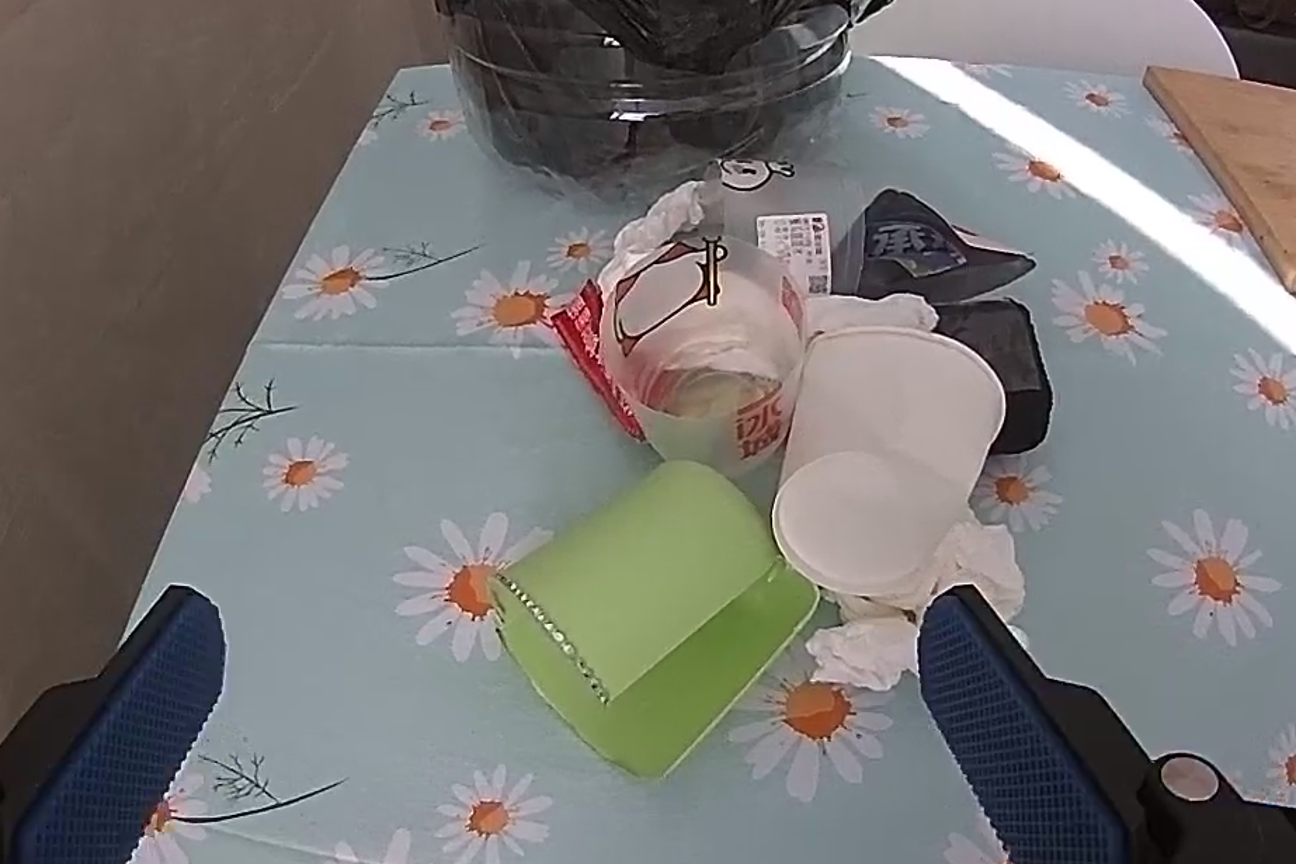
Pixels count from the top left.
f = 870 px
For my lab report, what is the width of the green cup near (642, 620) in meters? 0.093 meters.
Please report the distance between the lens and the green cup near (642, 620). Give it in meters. 0.257 meters.
